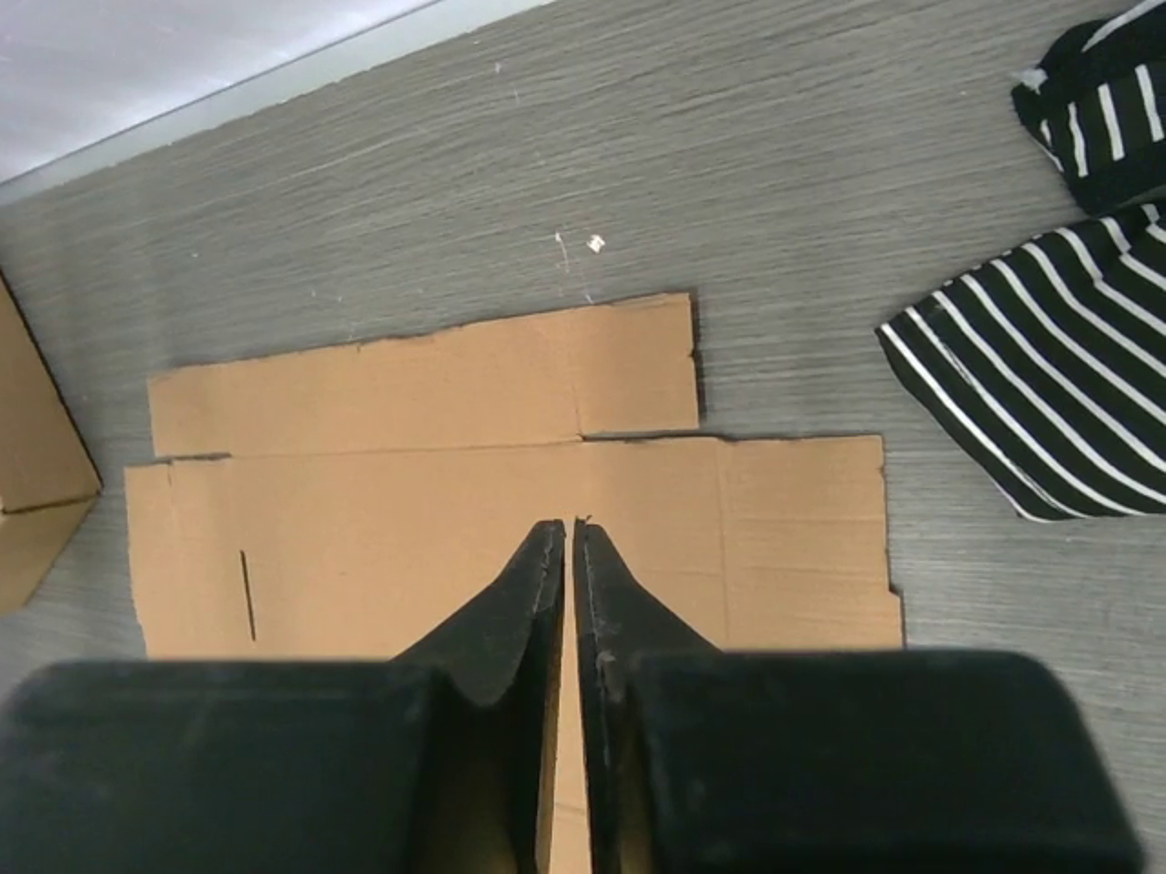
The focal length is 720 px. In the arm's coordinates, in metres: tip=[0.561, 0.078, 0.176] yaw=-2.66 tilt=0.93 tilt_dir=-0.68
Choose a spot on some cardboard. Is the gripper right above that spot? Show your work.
Cardboard: pixel (325, 541)
Going straight down, the gripper lands at: (753, 471)
Gap right in the image ≈ -0.250 m
Gap up in the image ≈ -0.050 m
Image right, in the arm's axes = (cos(yaw), sin(yaw)) = (cos(-2.66), sin(-2.66)) = (-0.886, -0.463)
Image up, in the arm's axes = (-sin(yaw), cos(yaw)) = (0.463, -0.886)
Move = gap right · image right + gap up · image up = -0.250 · (-0.886, -0.463) + (-0.050) · (0.463, -0.886) = (0.198, 0.160) m
Target = tip + move = (0.561, 0.078) + (0.198, 0.160) = (0.759, 0.238) m
Distance to move = √(0.198² + 0.160²) = 0.255 m
Lined up (within 0.02 m)? 0.255 ≥ 0.02, so no
